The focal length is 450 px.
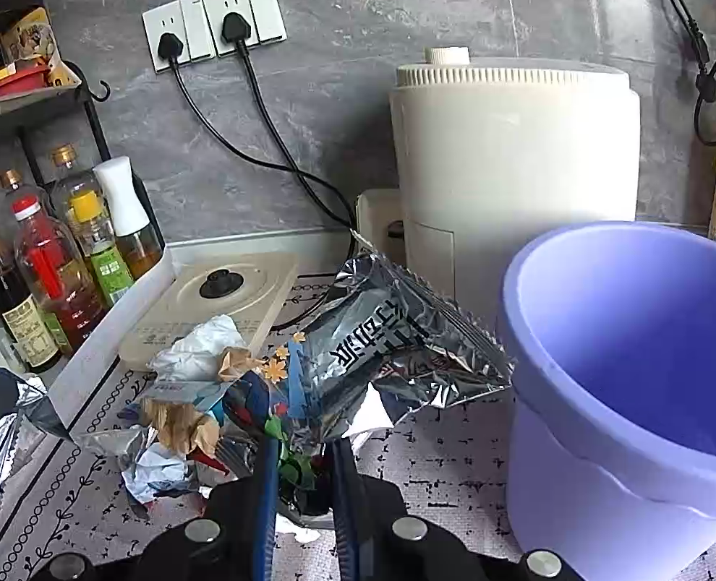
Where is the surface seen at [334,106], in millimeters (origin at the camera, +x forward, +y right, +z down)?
(496, -23, -219)

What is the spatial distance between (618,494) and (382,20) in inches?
19.15

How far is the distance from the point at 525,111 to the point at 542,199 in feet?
0.201

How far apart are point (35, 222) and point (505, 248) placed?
1.617 ft

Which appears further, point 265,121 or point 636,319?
point 265,121

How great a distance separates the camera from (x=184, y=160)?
1.812 ft

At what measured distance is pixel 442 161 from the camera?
30.1cm

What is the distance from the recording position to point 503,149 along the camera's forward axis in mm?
277

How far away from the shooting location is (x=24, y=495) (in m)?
0.298

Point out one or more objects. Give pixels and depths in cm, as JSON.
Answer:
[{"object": "purple bucket", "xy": [589, 487], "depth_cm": 14.4}]

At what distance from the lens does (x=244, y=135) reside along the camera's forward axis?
526mm

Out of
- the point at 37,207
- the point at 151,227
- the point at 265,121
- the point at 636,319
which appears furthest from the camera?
the point at 151,227

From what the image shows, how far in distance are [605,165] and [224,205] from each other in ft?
1.563

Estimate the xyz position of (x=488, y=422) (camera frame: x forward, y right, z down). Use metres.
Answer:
(0.337, 0.107, 0.103)

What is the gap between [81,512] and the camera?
0.936 feet

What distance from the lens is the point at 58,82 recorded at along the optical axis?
18.19 inches

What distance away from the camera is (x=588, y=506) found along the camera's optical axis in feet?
0.497

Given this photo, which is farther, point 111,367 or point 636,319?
point 111,367
